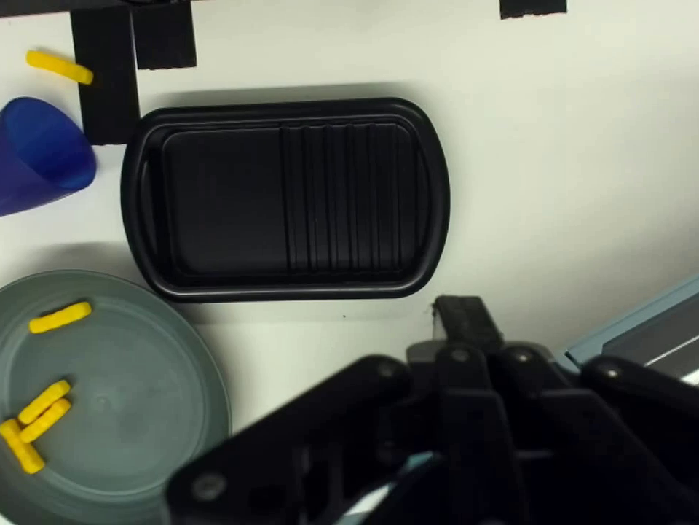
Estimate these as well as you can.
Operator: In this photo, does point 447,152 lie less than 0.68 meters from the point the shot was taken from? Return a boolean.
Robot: true
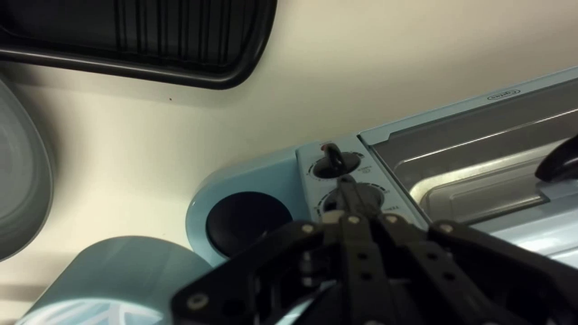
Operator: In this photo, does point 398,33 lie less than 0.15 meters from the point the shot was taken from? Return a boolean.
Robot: false
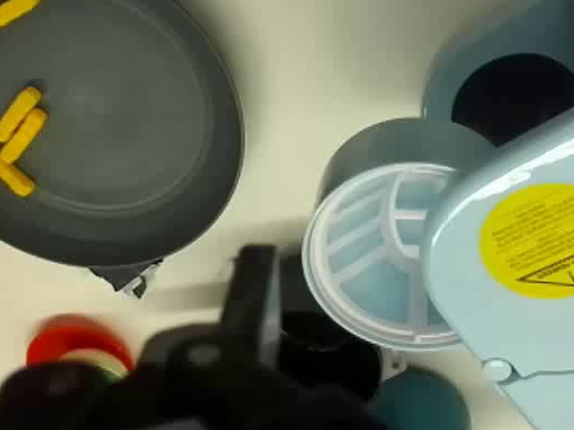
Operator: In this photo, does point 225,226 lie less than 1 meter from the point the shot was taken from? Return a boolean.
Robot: true
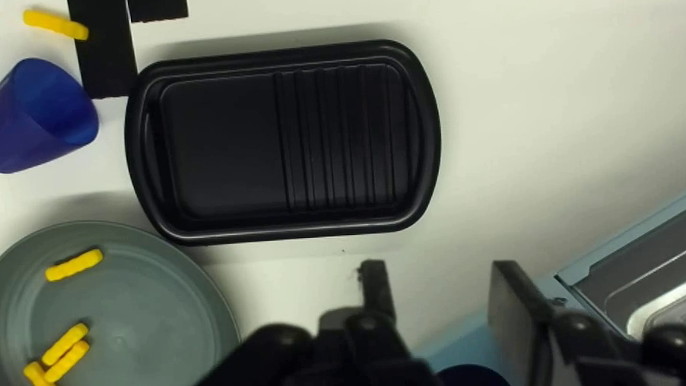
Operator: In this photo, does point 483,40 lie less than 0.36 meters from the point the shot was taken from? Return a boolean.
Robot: false
